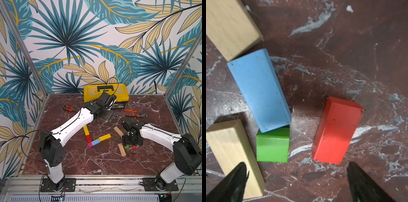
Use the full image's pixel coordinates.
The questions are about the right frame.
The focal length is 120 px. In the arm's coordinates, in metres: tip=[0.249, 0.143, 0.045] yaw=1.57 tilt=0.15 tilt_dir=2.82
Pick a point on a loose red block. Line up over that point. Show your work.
Loose red block: pixel (336, 130)
Spot straight below the gripper: (295, 137)
Gap right in the image ≈ 0.036 m
Gap up in the image ≈ 0.017 m
Image right, in the arm's axes = (cos(yaw), sin(yaw)) = (cos(1.57), sin(1.57)) = (0.001, 1.000)
Image up, in the arm's axes = (-sin(yaw), cos(yaw)) = (-1.000, 0.001)
Move = gap right × image right + gap up × image up = 0.036 × (0.001, 1.000) + 0.017 × (-1.000, 0.001) = (-0.017, 0.036) m
Goal = tip + move = (0.249, 0.143) + (-0.017, 0.036) = (0.232, 0.179) m
Distance to move = √((-0.017)² + 0.036²) = 0.040 m
Lined up before the move (within 0.02 m)? 0.040 ≥ 0.02, so no
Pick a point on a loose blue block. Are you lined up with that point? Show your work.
Loose blue block: pixel (259, 91)
Spot straight below the gripper: (295, 137)
Gap right in the image ≈ -0.029 m
Gap up in the image ≈ 0.053 m
Image right, in the arm's axes = (cos(yaw), sin(yaw)) = (cos(1.57), sin(1.57)) = (0.001, 1.000)
Image up, in the arm's axes = (-sin(yaw), cos(yaw)) = (-1.000, 0.001)
Move = gap right × image right + gap up × image up = -0.029 × (0.001, 1.000) + 0.053 × (-1.000, 0.001) = (-0.053, -0.029) m
Goal = tip + move = (0.249, 0.143) + (-0.053, -0.029) = (0.196, 0.114) m
Distance to move = √((-0.053)² + (-0.029)²) = 0.060 m
Lined up (within 0.02 m)? 0.060 ≥ 0.02, so no
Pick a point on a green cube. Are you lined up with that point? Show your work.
Green cube: pixel (272, 146)
Spot straight below the gripper: (295, 137)
Gap right in the image ≈ -0.023 m
Gap up in the image ≈ 0.002 m
Image right, in the arm's axes = (cos(yaw), sin(yaw)) = (cos(1.57), sin(1.57)) = (0.001, 1.000)
Image up, in the arm's axes = (-sin(yaw), cos(yaw)) = (-1.000, 0.001)
Move = gap right × image right + gap up × image up = -0.023 × (0.001, 1.000) + 0.002 × (-1.000, 0.001) = (-0.002, -0.023) m
Goal = tip + move = (0.249, 0.143) + (-0.002, -0.023) = (0.247, 0.120) m
Distance to move = √((-0.002)² + (-0.023)²) = 0.023 m
Lined up (within 0.02 m)? 0.023 ≥ 0.02, so no
